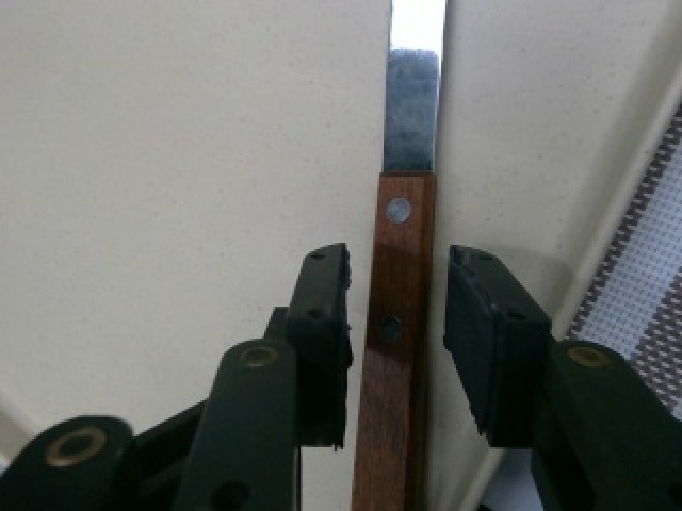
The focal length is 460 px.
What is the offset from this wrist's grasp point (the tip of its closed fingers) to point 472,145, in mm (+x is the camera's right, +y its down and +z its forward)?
(18, -33, -1)

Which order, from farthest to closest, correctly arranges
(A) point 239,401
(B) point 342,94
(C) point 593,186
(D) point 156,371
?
(D) point 156,371
(B) point 342,94
(C) point 593,186
(A) point 239,401

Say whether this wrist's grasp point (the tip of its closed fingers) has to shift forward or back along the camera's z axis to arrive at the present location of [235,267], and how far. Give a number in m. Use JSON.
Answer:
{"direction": "forward", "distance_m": 0.030}

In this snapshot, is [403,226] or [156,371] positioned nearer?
[403,226]

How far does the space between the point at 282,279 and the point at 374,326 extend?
0.148 feet

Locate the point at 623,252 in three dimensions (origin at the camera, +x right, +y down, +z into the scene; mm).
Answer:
(62, -1, 98)

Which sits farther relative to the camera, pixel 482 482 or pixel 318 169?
pixel 318 169

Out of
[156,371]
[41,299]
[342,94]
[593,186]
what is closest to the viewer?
[593,186]

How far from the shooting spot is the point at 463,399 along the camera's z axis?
9.9 cm

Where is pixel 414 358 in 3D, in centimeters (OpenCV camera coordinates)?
(1.5, 2.1, 9.3)

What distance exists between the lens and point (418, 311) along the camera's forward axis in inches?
3.69

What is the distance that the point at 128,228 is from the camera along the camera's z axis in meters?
0.16

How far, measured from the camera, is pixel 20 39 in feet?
0.61

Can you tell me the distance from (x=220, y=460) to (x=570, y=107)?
0.10 m

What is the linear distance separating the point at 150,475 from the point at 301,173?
0.09 m

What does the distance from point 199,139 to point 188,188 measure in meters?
0.02

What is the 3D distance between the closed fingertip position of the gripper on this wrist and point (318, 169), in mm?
40

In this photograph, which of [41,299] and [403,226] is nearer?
[403,226]

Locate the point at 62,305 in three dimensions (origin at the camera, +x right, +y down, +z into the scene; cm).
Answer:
(-10.3, 1.9, 17.6)

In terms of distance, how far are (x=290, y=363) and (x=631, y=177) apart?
0.07 meters

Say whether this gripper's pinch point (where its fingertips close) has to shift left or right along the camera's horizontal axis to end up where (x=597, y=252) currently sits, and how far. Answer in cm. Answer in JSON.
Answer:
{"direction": "right", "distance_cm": 3.7}

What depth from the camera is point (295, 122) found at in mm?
133

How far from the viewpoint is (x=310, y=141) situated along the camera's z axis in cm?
13.1

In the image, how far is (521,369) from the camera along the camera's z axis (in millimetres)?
67

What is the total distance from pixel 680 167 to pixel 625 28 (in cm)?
3.2

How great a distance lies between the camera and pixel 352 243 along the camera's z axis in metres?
0.12

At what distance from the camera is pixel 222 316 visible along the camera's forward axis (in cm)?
14.4
